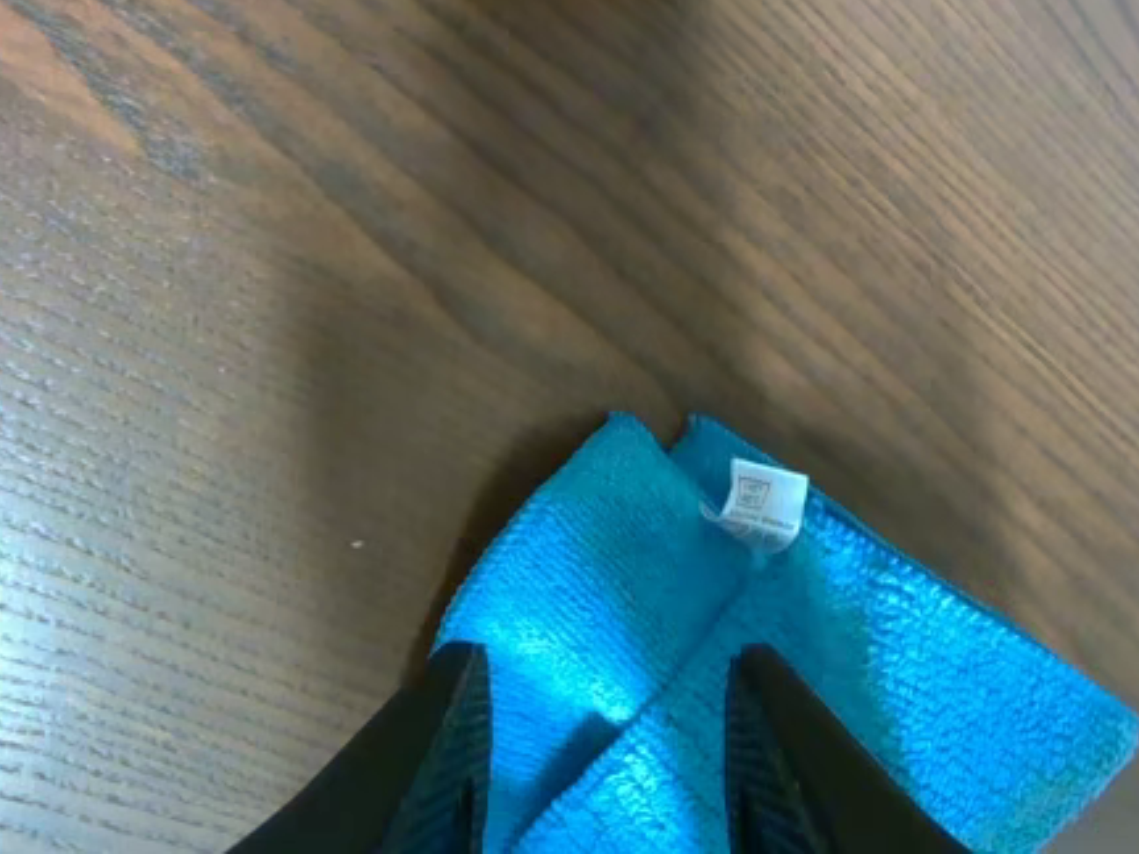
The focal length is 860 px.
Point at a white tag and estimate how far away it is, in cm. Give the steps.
Position in the image: (760, 520)
Opposite edges: (754, 547), (772, 467)
Apparent size = sqrt((772 - 754)**2 + (547 - 467)**2) = 82 px
Physical size ~ 1.9 cm
Depth = focal length * physical size / apparent size = 860 * 1.9 / 82 = 19.9 cm
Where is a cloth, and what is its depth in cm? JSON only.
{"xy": [613, 602], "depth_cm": 19.5}
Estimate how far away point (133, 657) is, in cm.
17.1
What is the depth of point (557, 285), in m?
0.212
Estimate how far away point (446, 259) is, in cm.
19.8
